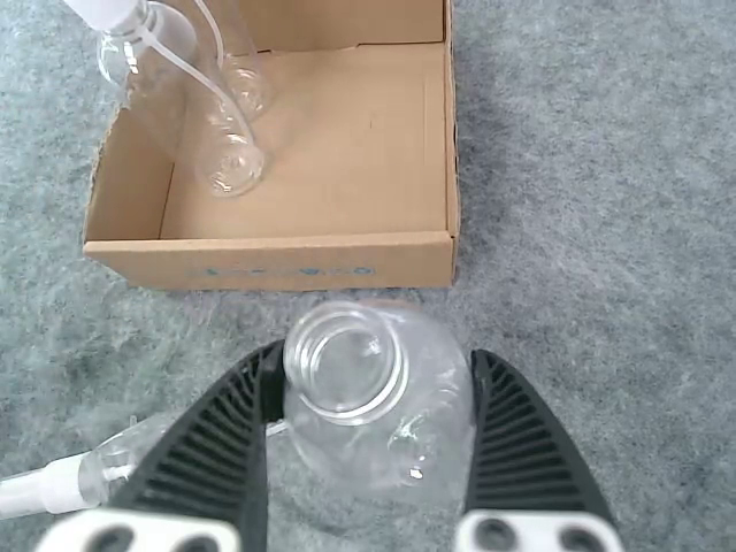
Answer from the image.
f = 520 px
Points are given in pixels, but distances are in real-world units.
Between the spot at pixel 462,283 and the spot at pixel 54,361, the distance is 26.4 cm.
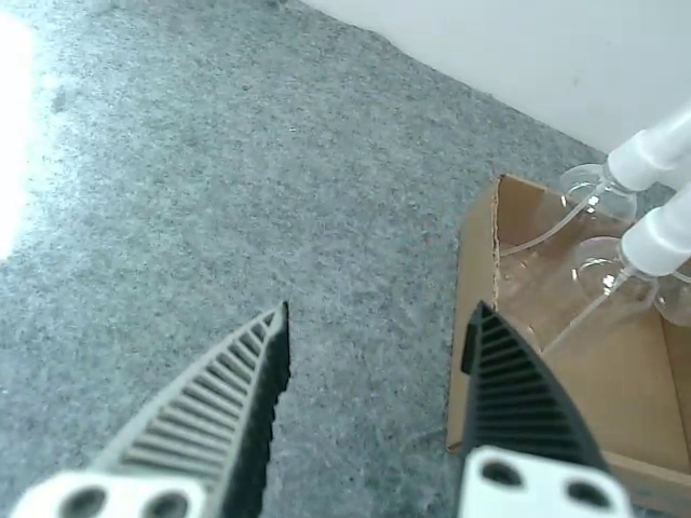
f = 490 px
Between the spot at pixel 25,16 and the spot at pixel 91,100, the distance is 10.4 cm.
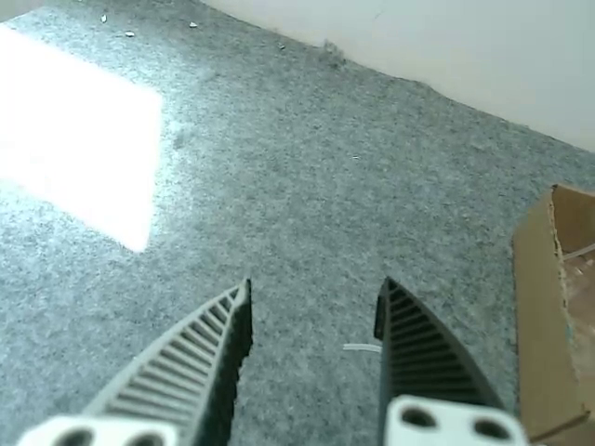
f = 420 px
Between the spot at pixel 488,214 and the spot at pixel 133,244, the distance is 30.3 cm.
